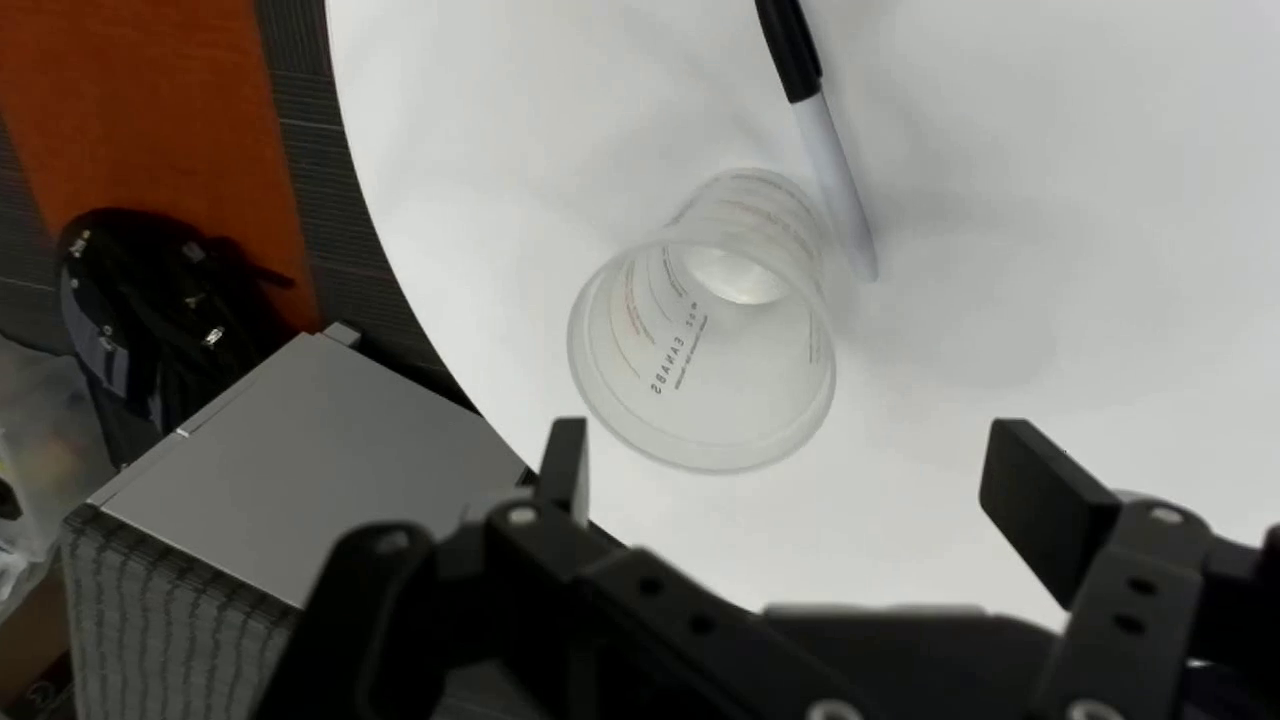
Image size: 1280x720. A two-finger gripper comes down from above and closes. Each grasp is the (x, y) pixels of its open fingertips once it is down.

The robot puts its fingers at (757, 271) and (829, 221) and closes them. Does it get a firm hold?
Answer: Yes

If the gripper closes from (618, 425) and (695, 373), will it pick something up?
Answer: Yes

